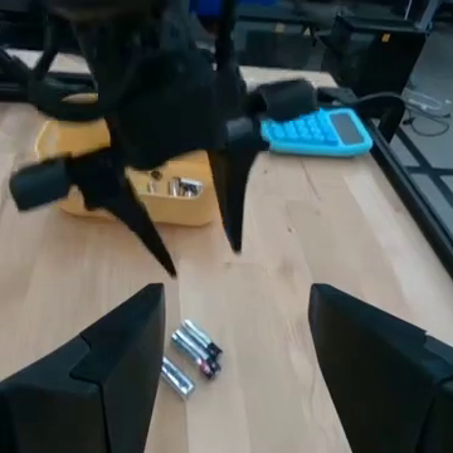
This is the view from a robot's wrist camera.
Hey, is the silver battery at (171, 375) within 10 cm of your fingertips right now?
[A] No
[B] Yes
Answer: A
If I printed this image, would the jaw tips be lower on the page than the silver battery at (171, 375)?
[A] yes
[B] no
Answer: B
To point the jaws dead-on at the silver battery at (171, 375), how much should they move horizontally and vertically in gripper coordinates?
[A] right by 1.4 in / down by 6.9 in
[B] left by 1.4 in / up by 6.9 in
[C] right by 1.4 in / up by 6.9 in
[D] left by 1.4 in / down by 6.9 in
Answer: D
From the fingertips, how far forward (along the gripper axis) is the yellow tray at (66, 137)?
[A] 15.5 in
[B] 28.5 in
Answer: A
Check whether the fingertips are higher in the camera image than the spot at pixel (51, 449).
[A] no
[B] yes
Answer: B
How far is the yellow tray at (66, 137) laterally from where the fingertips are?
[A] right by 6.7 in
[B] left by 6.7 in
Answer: B
